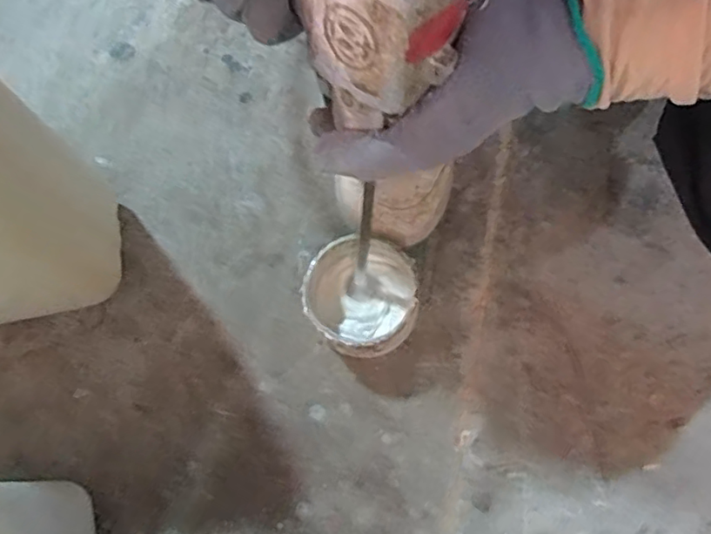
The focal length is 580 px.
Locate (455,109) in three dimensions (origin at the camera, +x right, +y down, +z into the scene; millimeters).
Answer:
(42, -67, 242)

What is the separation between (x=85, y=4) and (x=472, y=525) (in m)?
0.585

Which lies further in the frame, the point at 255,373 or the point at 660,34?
the point at 255,373

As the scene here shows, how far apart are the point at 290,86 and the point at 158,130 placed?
125mm

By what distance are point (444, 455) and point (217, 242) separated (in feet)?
0.816

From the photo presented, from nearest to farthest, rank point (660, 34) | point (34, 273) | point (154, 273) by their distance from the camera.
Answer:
point (660, 34), point (34, 273), point (154, 273)

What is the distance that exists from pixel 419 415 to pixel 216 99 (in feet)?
1.094

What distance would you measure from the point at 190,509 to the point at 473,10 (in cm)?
37.4

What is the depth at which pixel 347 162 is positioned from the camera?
275 millimetres

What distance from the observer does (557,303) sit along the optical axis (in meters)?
0.447

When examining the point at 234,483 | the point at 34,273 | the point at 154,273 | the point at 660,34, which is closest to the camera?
the point at 660,34

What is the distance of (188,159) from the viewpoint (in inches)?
20.19

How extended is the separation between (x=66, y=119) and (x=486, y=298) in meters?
0.411

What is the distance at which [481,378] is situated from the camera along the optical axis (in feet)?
1.419

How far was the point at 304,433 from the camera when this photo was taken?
43.1 centimetres

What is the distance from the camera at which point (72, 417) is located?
17.61 inches

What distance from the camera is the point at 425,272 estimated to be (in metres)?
0.460

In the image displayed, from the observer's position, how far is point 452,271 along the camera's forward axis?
1.513 ft

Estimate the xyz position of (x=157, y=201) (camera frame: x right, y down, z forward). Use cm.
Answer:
(-16.9, -5.6, 50.1)

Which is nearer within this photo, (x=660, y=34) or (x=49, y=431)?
(x=660, y=34)

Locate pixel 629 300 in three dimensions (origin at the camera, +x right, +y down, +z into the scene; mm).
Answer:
(213, 26, 440)

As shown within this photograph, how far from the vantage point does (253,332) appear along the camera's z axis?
0.454 meters
